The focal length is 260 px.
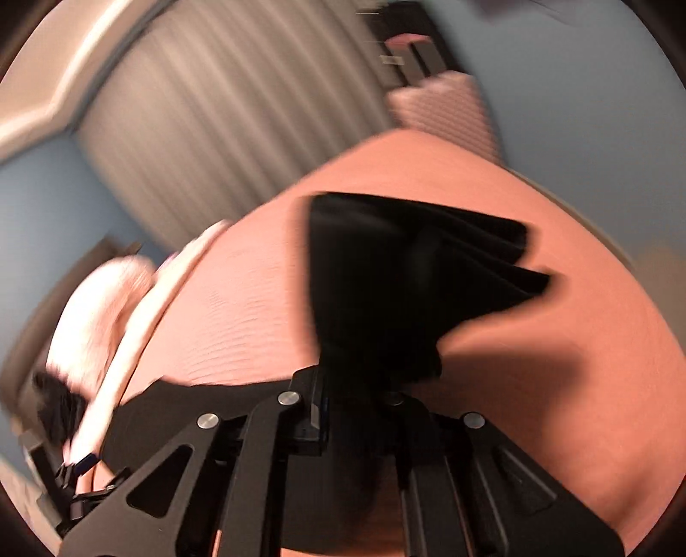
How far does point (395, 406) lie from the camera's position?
74 mm

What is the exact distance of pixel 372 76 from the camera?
122.7 cm

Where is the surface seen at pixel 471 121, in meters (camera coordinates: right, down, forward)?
(0.664, -0.802, 1.058)

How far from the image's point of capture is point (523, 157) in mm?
954

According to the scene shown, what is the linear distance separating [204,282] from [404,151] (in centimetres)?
77.8

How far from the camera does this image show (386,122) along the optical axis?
4.613ft

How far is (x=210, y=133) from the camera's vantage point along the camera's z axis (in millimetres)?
1427

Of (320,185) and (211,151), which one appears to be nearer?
(320,185)

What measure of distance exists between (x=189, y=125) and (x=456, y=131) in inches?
66.22

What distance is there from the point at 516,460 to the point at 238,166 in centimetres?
190.7

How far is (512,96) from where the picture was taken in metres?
0.746

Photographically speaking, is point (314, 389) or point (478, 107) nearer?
point (314, 389)

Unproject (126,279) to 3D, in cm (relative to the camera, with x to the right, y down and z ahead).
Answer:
(-106.0, 0.4, 98.4)

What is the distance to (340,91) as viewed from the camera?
130.4 cm

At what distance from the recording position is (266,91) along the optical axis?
50.72 inches

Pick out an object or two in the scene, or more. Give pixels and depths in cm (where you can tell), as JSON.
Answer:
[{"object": "pants", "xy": [398, 279], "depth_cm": 8.5}, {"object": "bed", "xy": [578, 342]}]

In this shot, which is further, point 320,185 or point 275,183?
point 275,183

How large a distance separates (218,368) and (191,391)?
0.219 feet
